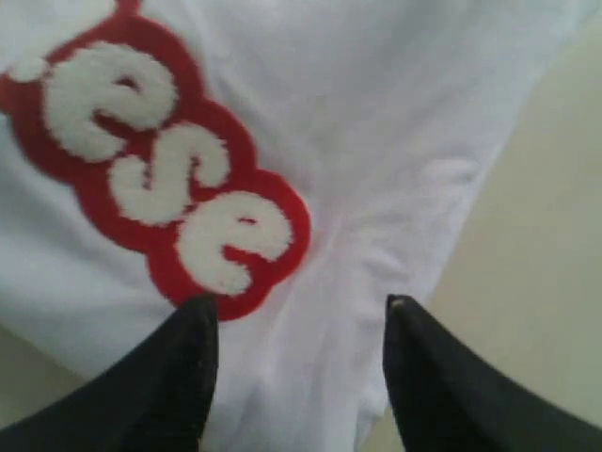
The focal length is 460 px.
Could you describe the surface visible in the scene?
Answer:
The surface is plain and pale beige.
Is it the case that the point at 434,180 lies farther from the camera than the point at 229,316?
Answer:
yes
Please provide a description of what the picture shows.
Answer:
A piece of white fabric bearing raised white letters on a red background lies on a pale surface, with two dark gripper fingers at the bottom of the view.
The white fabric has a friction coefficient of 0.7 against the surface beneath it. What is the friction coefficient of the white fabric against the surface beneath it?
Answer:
0.7
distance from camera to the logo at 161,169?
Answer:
In camera coordinates, the logo at 161,169 has a depth of 180 mm.
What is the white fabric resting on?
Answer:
A pale, plain surface
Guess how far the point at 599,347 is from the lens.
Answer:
Judging by eye, the point at 599,347 is 232 mm from the camera.
